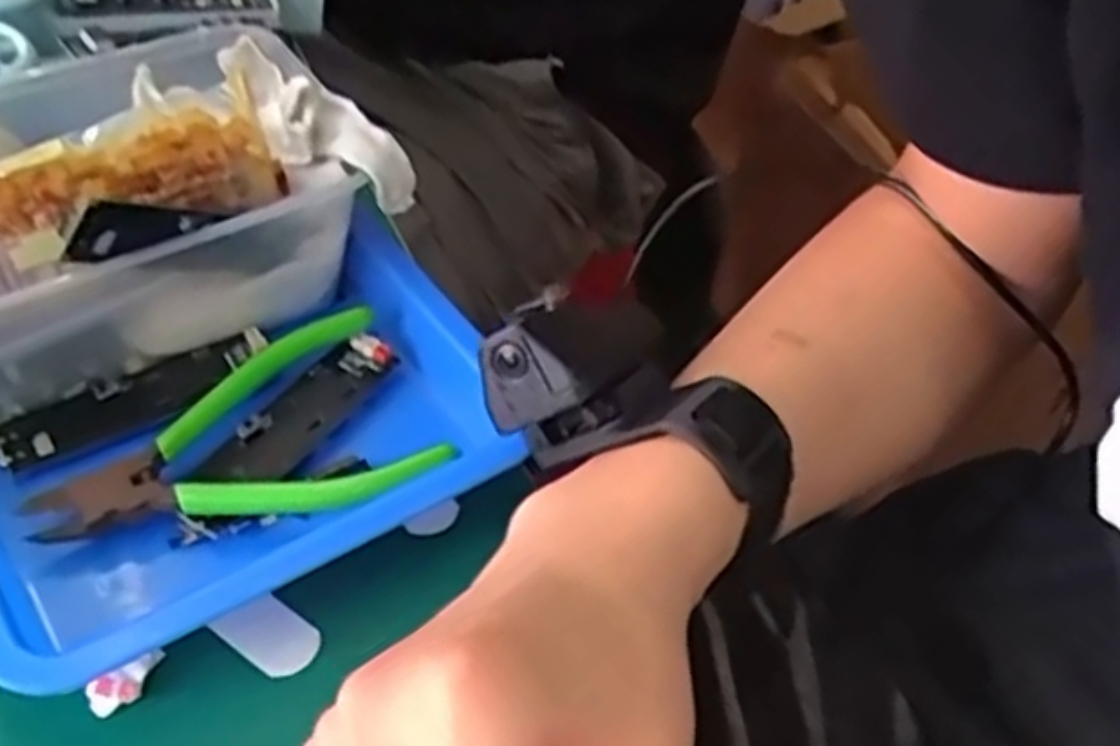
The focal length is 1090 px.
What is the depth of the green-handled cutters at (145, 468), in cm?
33.5
